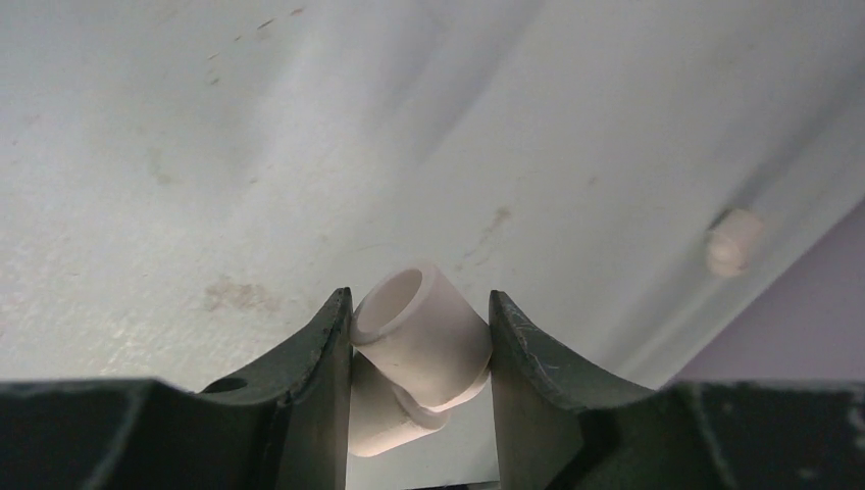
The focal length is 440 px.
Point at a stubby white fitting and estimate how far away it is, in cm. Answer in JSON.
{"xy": [418, 329], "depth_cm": 12.2}
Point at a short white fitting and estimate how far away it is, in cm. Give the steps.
Pixel: (733, 235)
Edge pixels: (717, 275), (743, 210)
Apparent size = √((743 - 717)² + (275 - 210)²) = 70 px
True size ≈ 6.7 cm
Depth = focal length × true size / apparent size = 440 × 6.7 / 70 = 42.1 cm
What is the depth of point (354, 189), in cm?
19.6
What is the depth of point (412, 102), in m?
0.18
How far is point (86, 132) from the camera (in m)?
0.14
